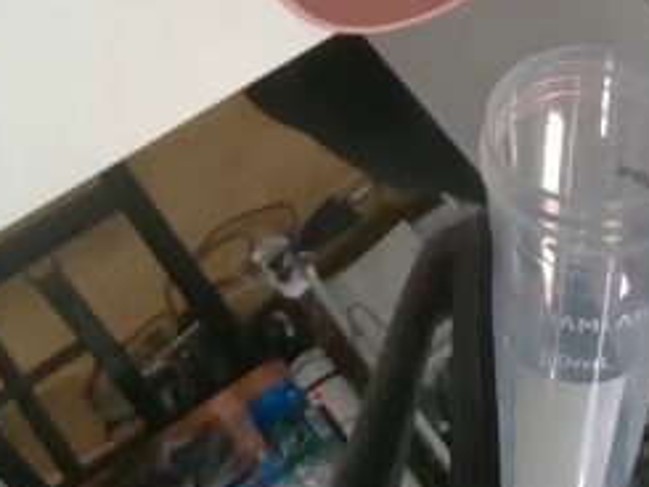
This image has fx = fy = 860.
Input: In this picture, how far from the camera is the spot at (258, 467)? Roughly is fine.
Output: 919 millimeters
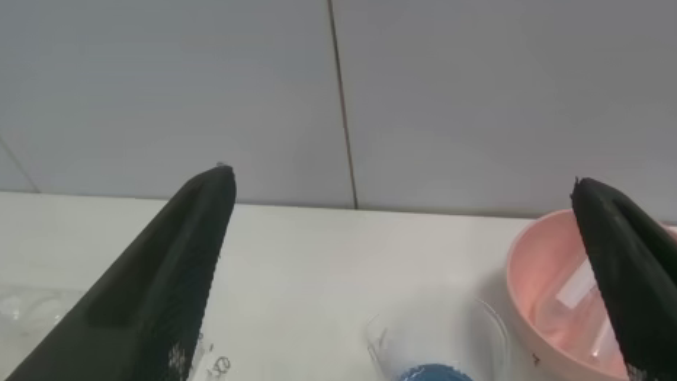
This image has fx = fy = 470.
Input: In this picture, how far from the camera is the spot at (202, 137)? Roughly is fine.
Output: 487 millimeters
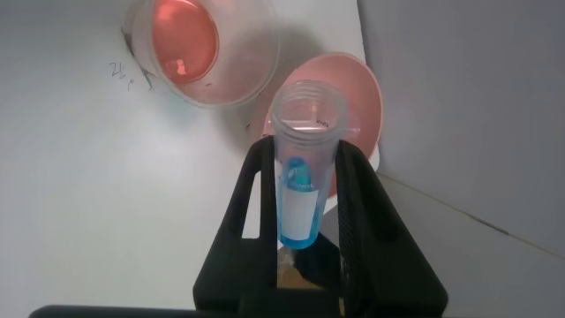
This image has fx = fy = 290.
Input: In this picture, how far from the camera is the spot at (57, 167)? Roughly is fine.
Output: 230 millimeters
